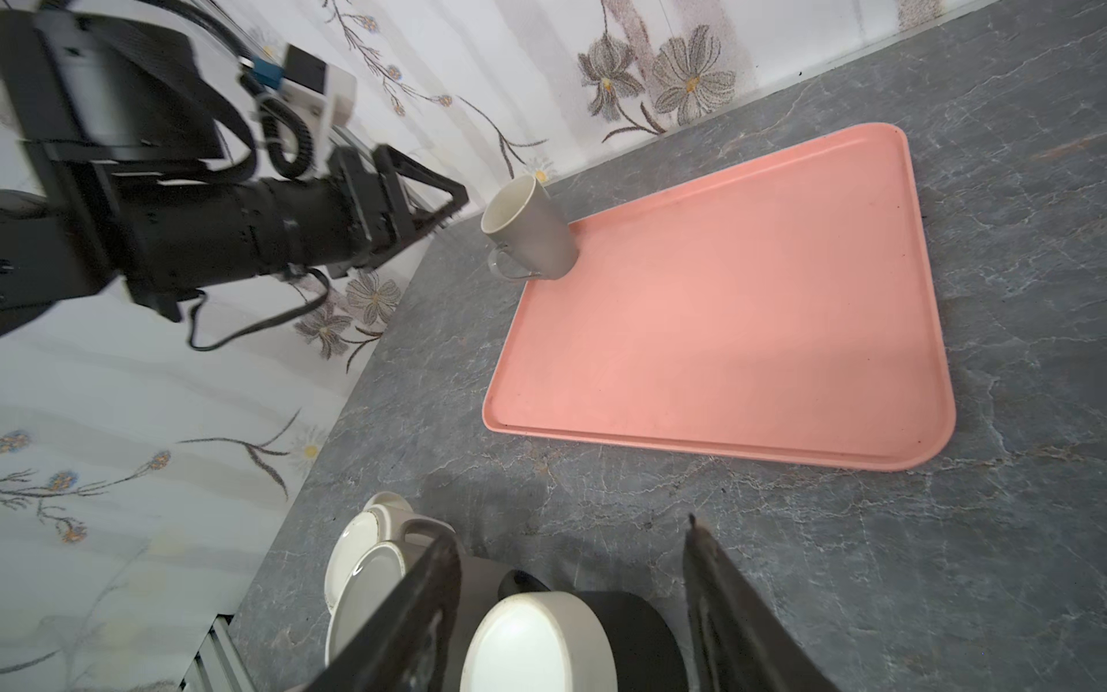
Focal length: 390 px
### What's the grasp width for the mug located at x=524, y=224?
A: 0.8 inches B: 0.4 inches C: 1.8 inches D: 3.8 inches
D

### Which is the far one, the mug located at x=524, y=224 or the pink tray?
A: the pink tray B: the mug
B

